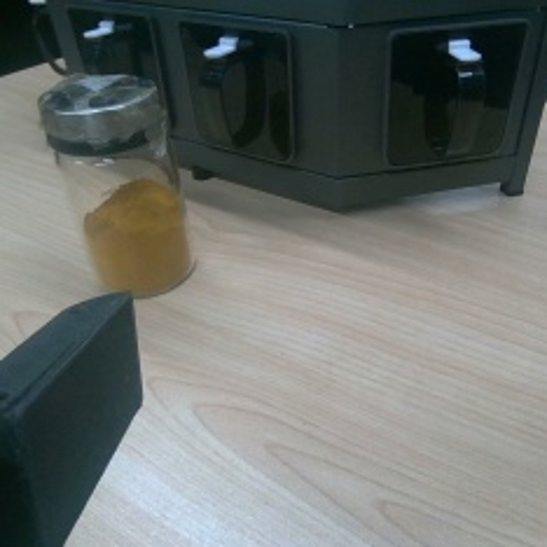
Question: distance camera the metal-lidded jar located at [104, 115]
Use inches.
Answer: roughly 8.9 inches

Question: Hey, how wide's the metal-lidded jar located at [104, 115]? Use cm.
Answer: roughly 5.4 centimetres

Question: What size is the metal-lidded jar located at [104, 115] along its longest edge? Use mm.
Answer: roughly 116 millimetres

